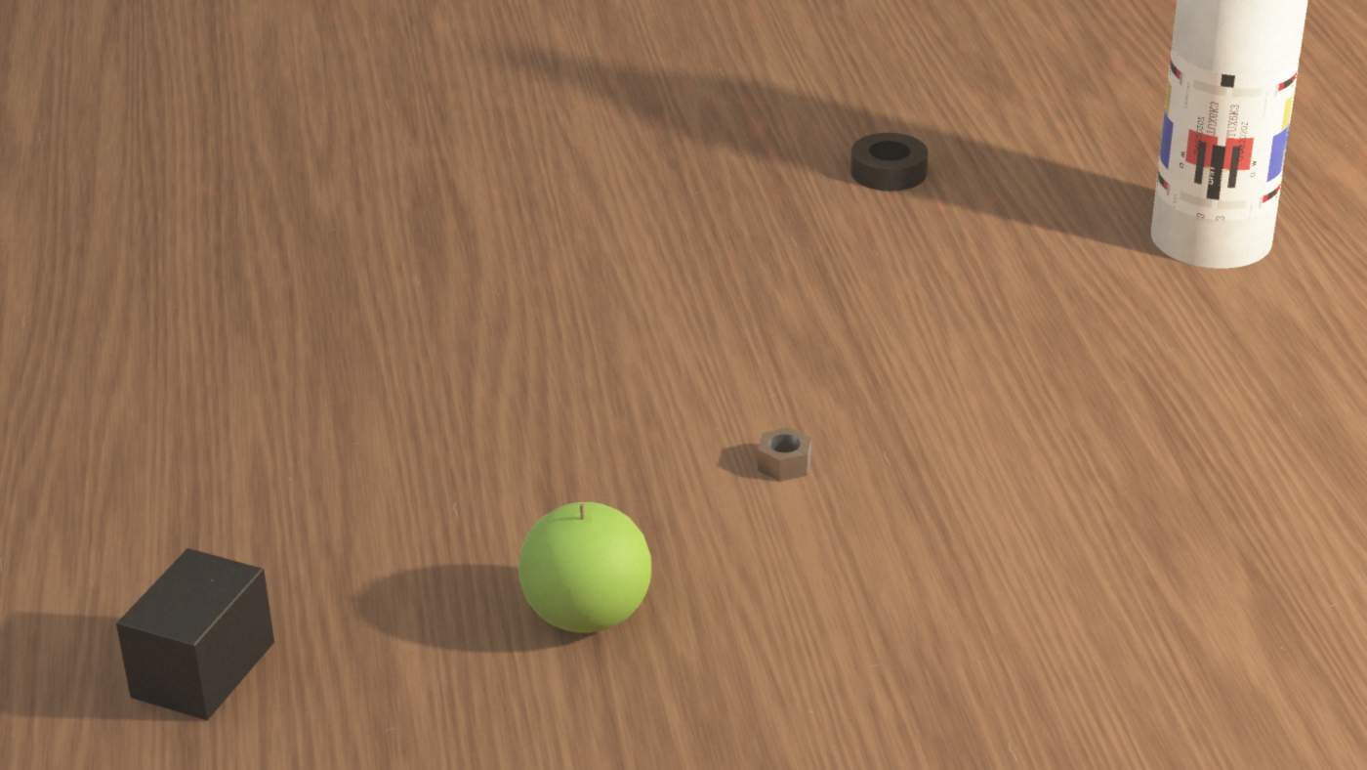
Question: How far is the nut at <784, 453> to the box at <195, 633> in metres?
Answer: 0.40 meters

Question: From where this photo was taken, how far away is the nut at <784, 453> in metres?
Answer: 1.51 meters

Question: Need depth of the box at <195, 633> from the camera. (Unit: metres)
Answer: 1.31 meters

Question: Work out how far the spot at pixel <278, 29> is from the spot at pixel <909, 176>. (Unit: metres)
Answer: 0.60 meters

